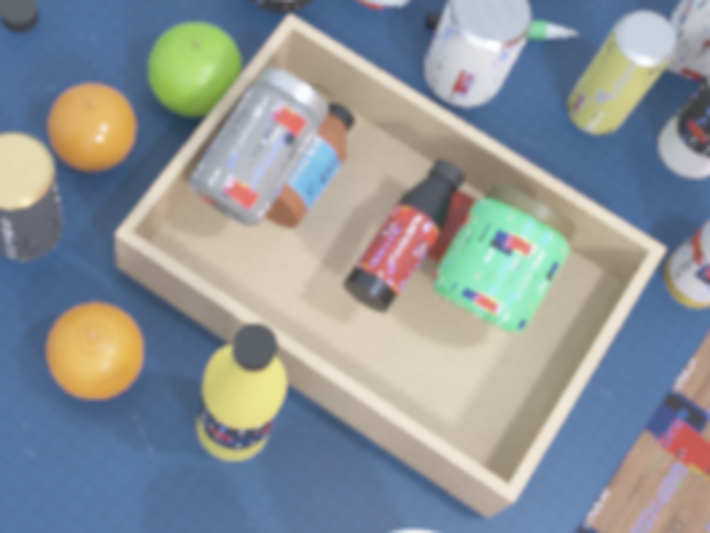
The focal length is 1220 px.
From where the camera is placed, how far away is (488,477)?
963 millimetres

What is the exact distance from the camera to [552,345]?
3.574 feet

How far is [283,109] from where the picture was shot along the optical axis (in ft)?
3.240

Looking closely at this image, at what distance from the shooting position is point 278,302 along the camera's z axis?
106.3 centimetres

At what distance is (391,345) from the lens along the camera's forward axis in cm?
106.6

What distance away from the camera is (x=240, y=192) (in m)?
0.978
